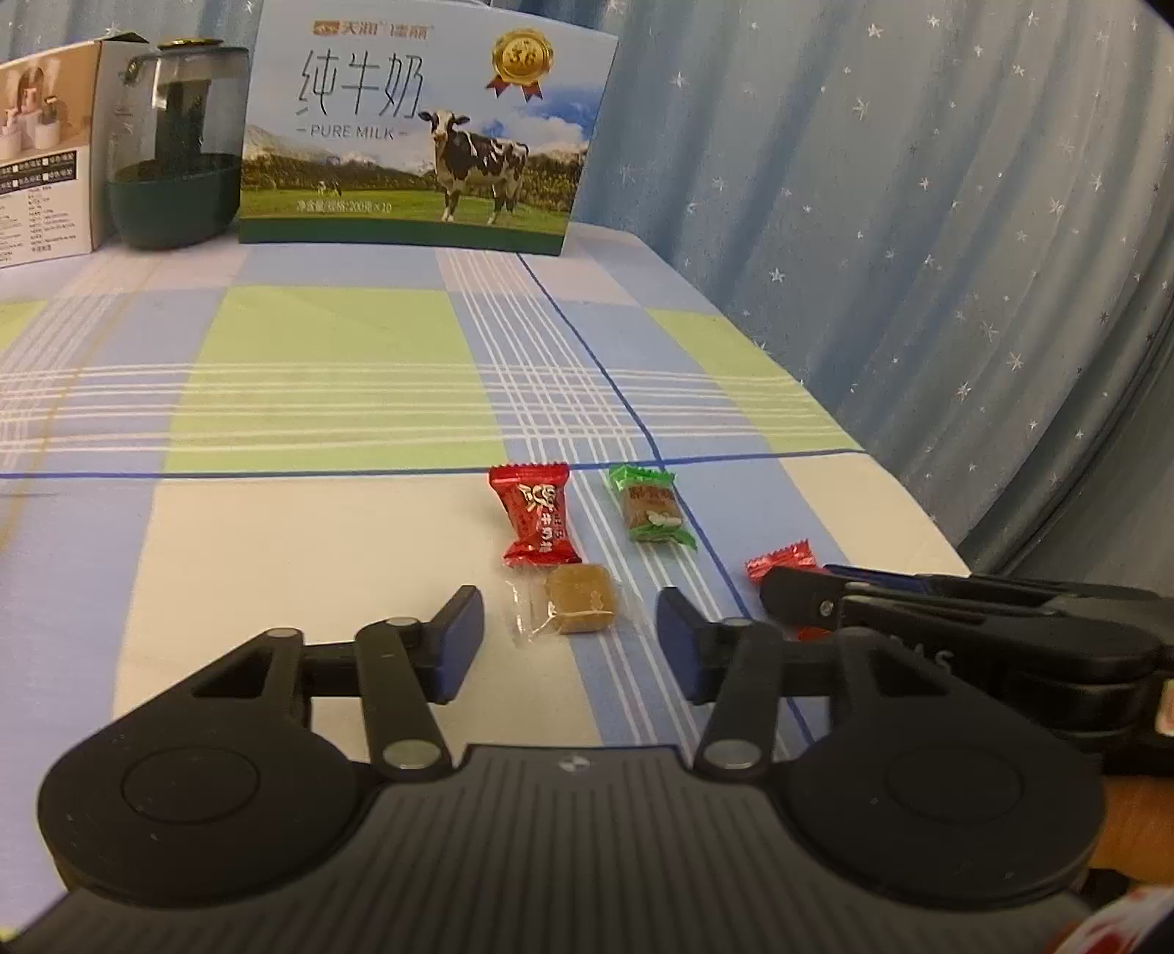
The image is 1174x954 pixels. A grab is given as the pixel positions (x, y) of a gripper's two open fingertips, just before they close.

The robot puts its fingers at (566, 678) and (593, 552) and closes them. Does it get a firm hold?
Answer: No

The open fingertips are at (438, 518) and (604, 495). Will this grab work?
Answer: Yes

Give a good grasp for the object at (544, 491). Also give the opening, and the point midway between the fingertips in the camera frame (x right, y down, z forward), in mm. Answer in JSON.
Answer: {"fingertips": [[473, 539], [586, 505]], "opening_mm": 49, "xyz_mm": [-15, 21, 200]}

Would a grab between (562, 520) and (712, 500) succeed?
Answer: No

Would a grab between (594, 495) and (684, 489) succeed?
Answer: Yes

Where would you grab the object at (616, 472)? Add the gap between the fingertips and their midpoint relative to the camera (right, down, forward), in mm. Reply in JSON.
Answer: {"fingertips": [[594, 508], [696, 513]], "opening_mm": 47, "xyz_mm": [31, 19, 224]}

